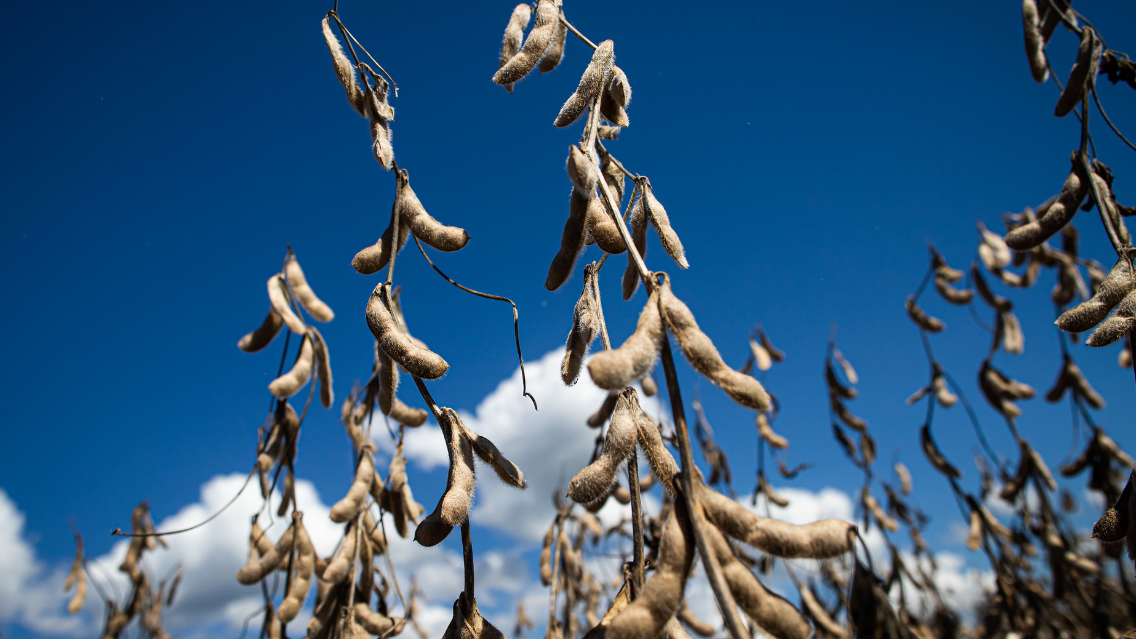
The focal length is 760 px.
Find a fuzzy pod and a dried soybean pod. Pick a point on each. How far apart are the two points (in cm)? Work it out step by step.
Fuzzy pod: at (775, 529), depth ≈ 22.8 cm
Dried soybean pod: at (658, 588), depth ≈ 22.2 cm
Difference in the image plane ≈ 3.9 cm
Depth difference = 22.8 - 22.2 = 0.6 cm
Straight-line distance = √(difference in the image plane² + depth difference²) = √(3.9² + 0.6²) = 3.9 cm
